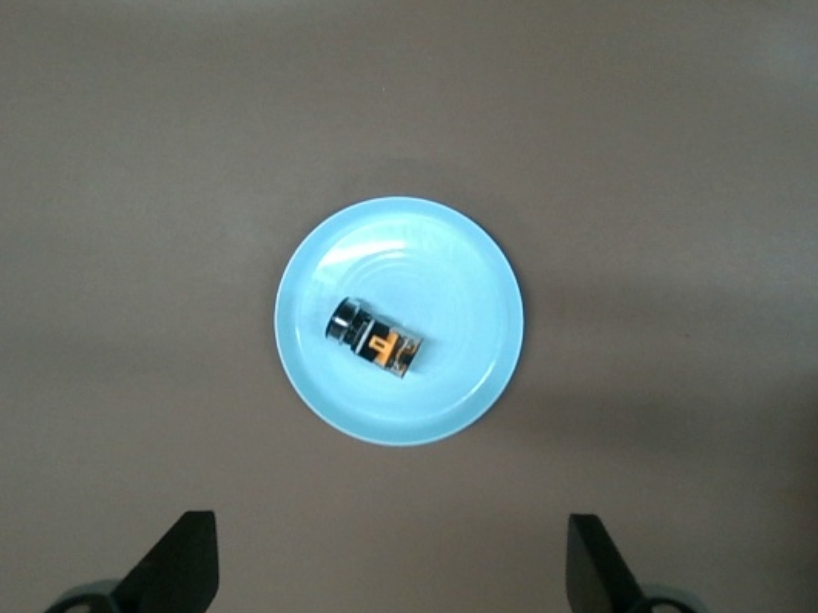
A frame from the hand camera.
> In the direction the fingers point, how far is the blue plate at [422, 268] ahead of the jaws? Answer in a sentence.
Looking down the gripper's axis, the fingertips are behind the blue plate at [422, 268] by 29.6 cm.
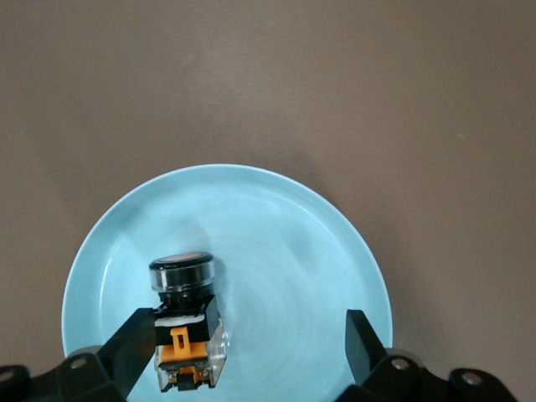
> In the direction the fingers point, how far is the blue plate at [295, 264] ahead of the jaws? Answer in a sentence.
Looking down the gripper's axis, the fingertips are behind the blue plate at [295, 264] by 2.8 cm.
